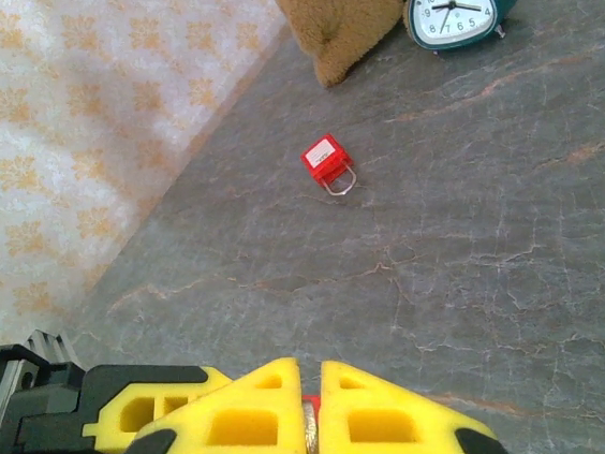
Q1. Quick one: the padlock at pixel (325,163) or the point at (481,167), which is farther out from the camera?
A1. The padlock at pixel (325,163) is the more distant one.

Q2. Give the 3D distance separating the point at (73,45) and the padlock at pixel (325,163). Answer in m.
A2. 0.459 m or so.

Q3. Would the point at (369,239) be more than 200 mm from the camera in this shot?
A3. yes

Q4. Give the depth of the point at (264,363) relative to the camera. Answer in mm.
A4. About 328 mm from the camera.

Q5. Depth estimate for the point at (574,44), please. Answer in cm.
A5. Somewhere near 32.0 cm.

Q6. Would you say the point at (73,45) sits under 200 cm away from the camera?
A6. yes

